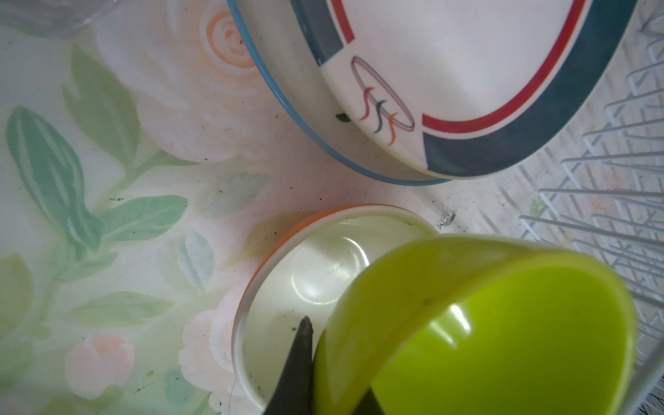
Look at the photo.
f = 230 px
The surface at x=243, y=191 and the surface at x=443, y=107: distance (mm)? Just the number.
117
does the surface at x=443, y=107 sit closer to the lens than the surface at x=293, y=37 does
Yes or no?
no
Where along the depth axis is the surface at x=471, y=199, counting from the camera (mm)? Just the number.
191
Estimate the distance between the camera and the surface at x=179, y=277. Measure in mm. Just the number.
139
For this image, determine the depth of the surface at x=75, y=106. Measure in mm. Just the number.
106
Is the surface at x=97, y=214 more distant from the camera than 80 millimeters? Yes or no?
yes
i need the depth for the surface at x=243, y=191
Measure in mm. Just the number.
137
